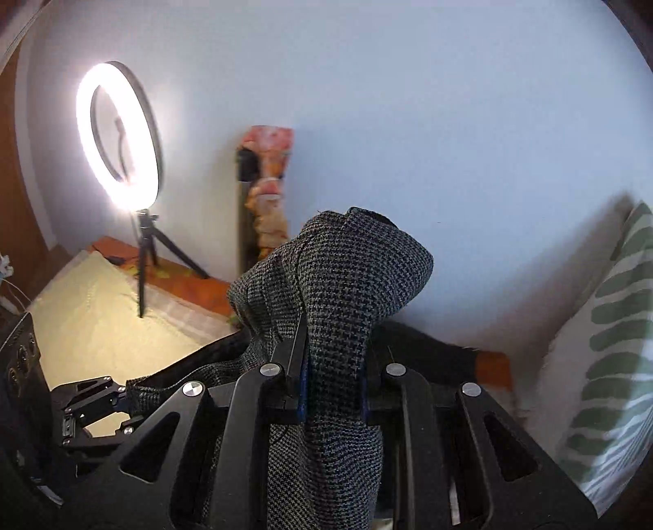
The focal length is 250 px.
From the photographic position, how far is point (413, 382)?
0.069 meters

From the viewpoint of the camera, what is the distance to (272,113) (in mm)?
248

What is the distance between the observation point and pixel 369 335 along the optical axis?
89 millimetres

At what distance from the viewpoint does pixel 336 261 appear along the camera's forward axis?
0.327ft

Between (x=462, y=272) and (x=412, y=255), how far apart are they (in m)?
0.253

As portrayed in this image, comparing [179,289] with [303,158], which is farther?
[179,289]

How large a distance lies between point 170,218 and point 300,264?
430 millimetres

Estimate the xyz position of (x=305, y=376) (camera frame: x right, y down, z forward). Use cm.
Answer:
(-0.6, 3.6, 7.7)

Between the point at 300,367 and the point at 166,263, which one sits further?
the point at 166,263

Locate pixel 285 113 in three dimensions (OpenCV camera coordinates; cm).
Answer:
(-4.3, -16.9, 24.5)

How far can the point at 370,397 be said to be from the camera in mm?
70

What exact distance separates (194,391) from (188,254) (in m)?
0.478

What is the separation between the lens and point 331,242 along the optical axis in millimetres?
105

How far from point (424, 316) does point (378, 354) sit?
0.342 metres

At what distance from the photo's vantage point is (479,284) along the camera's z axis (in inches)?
12.41

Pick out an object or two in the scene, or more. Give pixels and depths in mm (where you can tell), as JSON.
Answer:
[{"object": "lit ring light", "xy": [118, 138]}, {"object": "green leaf-print pillow", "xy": [611, 346]}, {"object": "pants", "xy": [334, 293], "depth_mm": 94}]

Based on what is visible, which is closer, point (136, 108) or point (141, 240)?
point (136, 108)

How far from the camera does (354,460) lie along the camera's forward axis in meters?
0.078
